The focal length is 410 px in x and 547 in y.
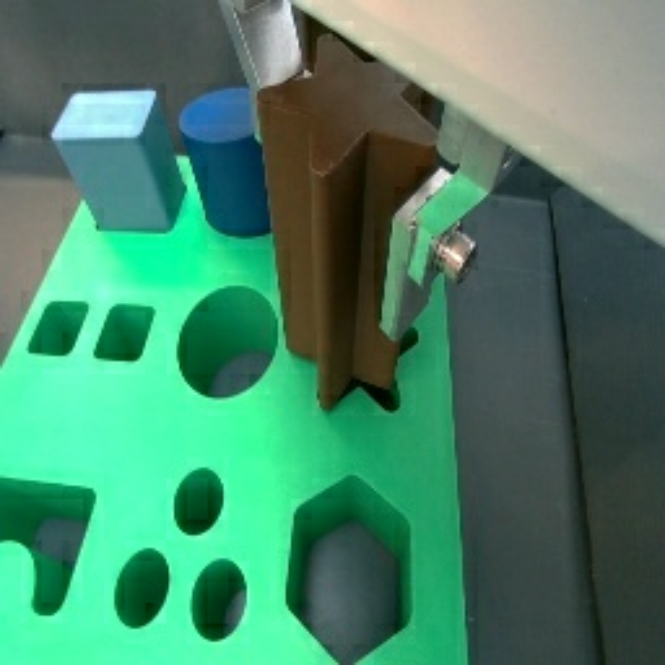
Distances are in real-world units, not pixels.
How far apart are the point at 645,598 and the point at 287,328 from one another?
7.04 inches

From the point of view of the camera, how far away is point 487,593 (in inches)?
7.78

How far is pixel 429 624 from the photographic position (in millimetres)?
149

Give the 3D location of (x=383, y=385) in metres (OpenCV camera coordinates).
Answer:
(0.026, 0.018, 0.182)

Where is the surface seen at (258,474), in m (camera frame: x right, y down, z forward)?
(-0.029, 0.047, 0.177)

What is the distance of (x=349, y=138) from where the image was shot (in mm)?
118

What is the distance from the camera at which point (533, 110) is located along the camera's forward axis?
0.068m

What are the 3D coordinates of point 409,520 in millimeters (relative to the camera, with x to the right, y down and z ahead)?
(34, 58, 166)

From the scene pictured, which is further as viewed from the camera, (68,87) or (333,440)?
(68,87)

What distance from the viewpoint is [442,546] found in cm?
16.0

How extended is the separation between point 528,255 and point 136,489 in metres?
0.271

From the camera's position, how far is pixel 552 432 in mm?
231

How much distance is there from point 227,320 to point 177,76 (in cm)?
18.9

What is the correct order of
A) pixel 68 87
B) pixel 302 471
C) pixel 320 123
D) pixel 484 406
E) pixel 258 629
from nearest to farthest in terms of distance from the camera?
pixel 320 123 < pixel 258 629 < pixel 302 471 < pixel 484 406 < pixel 68 87

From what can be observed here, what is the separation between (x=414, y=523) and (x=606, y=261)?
18.5cm

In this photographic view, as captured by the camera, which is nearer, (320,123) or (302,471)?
(320,123)

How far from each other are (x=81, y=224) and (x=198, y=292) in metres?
0.096

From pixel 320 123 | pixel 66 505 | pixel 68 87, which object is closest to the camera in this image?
pixel 320 123

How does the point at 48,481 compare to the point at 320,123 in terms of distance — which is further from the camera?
the point at 48,481

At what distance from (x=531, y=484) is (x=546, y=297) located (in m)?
0.103

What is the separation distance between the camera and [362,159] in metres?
0.122

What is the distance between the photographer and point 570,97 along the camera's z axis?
64mm

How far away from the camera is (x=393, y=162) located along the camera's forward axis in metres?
0.121
